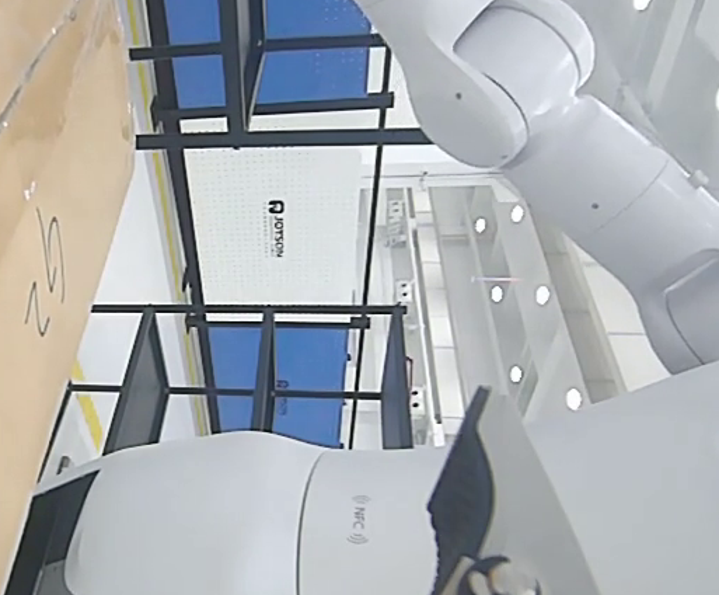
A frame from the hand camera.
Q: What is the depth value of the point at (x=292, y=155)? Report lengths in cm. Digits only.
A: 339.7
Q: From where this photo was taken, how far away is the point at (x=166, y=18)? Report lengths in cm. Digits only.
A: 300.6
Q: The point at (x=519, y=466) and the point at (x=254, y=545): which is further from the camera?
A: point at (x=254, y=545)
